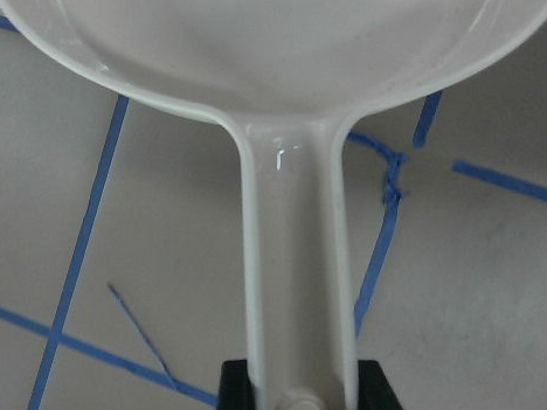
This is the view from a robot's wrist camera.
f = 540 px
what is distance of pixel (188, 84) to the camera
0.20 m

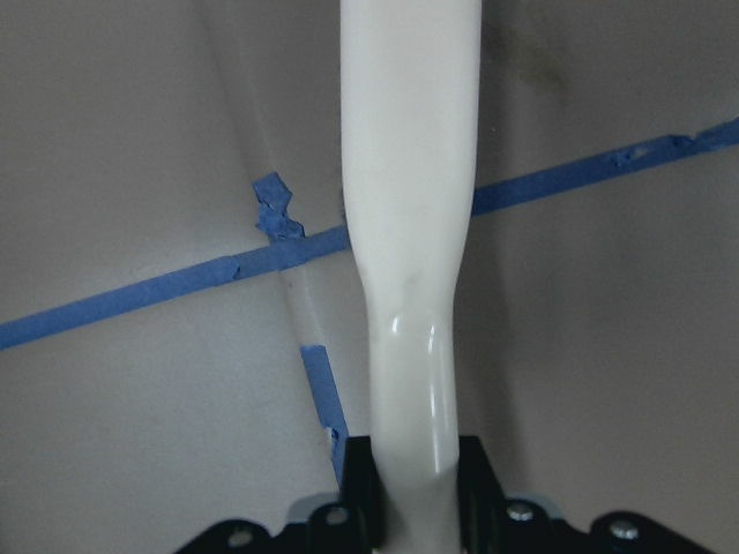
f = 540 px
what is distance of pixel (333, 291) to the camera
0.22 m

